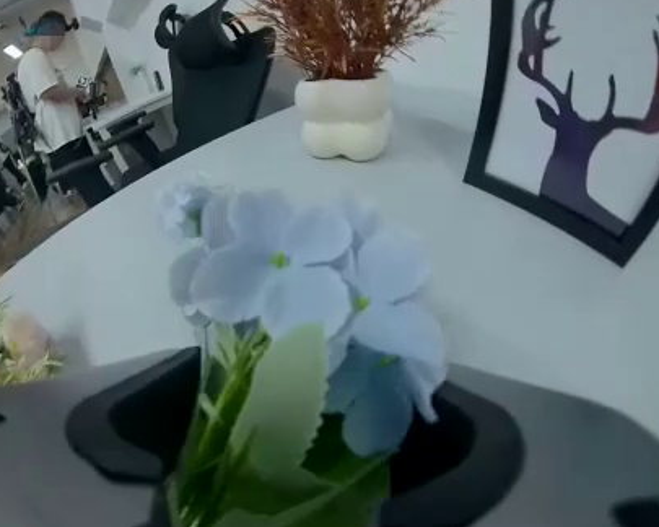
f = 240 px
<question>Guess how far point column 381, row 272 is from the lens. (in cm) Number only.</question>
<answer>8.9</answer>
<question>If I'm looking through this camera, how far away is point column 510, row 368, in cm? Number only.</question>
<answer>10.4</answer>
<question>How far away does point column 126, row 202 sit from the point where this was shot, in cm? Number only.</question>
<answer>23.6</answer>
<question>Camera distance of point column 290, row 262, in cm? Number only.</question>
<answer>9.0</answer>
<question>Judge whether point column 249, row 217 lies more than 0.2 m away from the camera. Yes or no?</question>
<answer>no</answer>
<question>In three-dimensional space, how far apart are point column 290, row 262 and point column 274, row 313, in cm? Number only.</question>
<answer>1.9</answer>
